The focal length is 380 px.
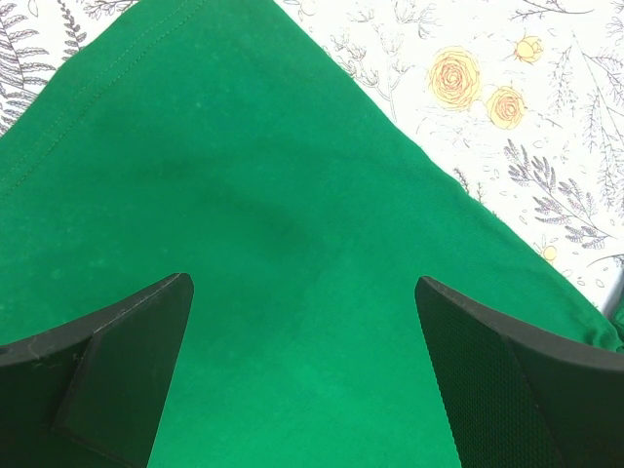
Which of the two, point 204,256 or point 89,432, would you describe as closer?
point 89,432

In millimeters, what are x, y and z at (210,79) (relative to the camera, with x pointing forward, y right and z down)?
(203, -50, -84)

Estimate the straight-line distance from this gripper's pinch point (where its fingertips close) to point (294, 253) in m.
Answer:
0.075

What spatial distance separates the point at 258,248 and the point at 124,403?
0.129 meters

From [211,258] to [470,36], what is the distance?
0.673 feet

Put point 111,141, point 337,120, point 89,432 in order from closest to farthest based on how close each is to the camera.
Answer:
point 89,432 → point 111,141 → point 337,120

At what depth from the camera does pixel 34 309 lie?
199 mm

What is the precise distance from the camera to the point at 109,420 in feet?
0.295

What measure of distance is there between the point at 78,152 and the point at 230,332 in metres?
0.126

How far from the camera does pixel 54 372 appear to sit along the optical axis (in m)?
0.070

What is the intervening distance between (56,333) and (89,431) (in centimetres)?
2.3

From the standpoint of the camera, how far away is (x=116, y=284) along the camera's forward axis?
20.6 centimetres

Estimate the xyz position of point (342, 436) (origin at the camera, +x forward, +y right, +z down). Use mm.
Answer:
(243, 25, 127)

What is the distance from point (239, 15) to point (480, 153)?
0.165m

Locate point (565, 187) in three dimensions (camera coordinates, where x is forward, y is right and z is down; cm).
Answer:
(25.7, 17.8, -3.4)

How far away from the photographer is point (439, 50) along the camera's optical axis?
0.749ft

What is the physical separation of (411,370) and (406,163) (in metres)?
0.133

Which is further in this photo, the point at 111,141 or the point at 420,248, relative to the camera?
the point at 420,248

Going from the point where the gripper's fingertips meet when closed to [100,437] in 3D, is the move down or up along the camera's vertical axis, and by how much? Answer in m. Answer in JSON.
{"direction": "down", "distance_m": 0.028}

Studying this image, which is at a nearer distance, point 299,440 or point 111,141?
point 111,141

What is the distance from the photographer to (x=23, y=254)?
19.4 centimetres

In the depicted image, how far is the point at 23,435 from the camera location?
64 mm

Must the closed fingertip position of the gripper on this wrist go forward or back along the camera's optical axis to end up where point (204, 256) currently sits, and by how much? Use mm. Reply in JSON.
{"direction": "forward", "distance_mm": 64}

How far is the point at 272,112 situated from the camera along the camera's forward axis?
0.693ft

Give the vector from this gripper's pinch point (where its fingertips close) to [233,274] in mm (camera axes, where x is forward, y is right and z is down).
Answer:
(69, -39, 3)

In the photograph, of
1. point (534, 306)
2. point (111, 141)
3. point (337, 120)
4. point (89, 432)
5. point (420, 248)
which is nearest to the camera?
point (89, 432)

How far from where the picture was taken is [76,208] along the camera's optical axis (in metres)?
0.196
